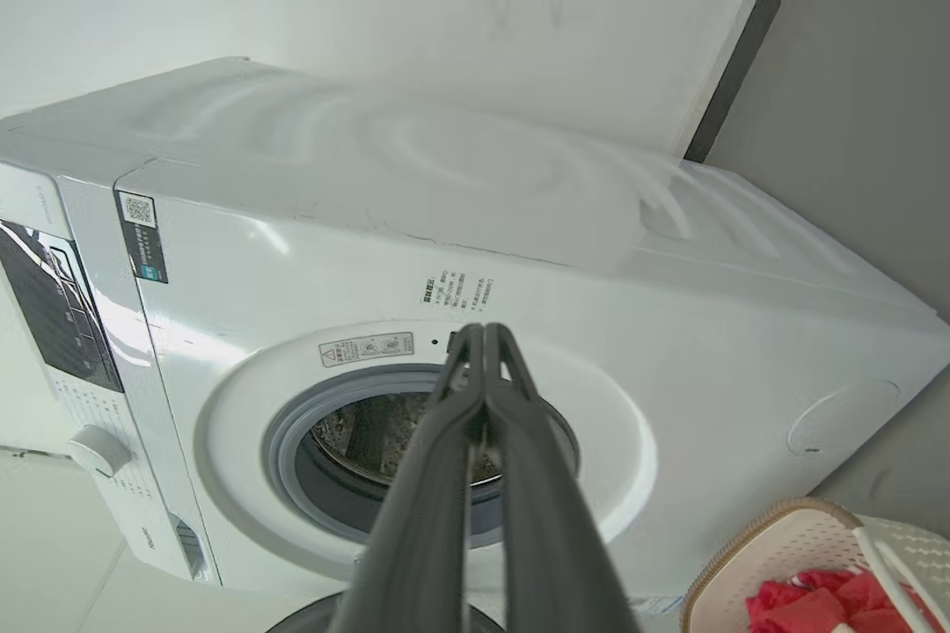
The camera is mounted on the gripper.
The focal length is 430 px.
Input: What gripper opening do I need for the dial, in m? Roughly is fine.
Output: Something like 0.05m.
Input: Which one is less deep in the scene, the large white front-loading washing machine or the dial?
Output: Looks like the large white front-loading washing machine.
